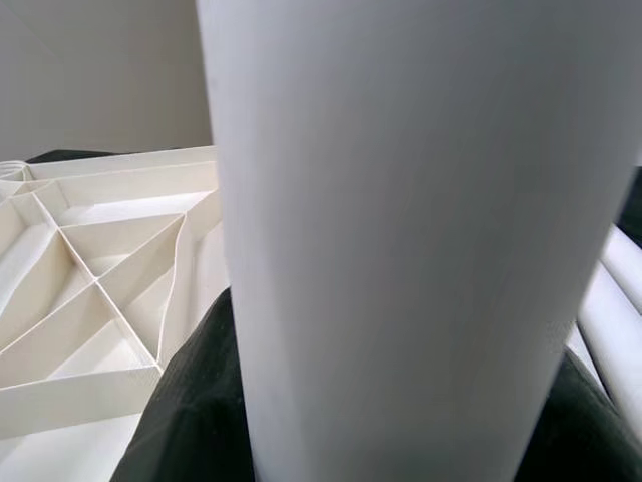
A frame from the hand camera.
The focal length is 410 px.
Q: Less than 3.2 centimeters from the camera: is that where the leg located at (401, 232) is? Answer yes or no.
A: No
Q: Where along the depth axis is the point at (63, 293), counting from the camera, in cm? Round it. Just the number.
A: 28
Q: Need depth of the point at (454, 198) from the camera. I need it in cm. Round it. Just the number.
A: 5
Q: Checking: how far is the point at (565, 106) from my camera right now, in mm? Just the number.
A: 46
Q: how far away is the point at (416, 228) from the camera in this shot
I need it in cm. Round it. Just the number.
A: 5
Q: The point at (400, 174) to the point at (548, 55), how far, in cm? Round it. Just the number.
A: 2
